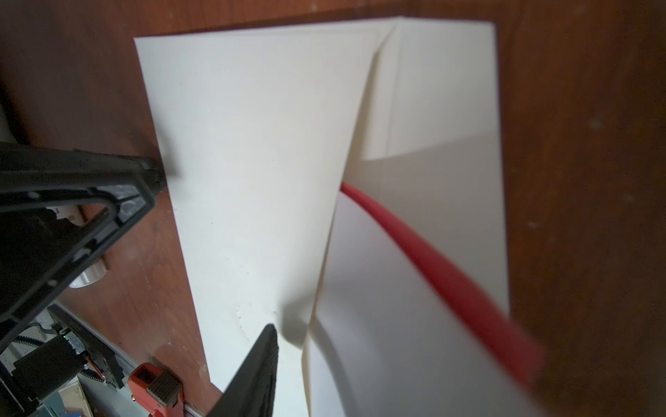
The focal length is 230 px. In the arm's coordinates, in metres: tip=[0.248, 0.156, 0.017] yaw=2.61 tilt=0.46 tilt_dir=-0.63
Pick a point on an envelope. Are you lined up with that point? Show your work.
Envelope: pixel (283, 110)
Going straight down, the gripper lands at: (320, 328)
Offset right in the image ≈ -0.014 m
Offset up in the image ≈ 0.080 m
Image right, in the arm's axes = (cos(yaw), sin(yaw)) = (cos(2.61), sin(2.61)) = (-0.862, 0.507)
Image up, in the arm's axes = (-sin(yaw), cos(yaw)) = (-0.507, -0.862)
Move = offset right × image right + offset up × image up = -0.014 × (-0.862, 0.507) + 0.080 × (-0.507, -0.862) = (-0.028, -0.076) m
Goal = tip + move = (0.248, 0.156) + (-0.028, -0.076) = (0.220, 0.080) m
Length of the move = √((-0.028)² + (-0.076)²) = 0.081 m
Lined up (within 0.02 m)? 0.081 ≥ 0.02, so no
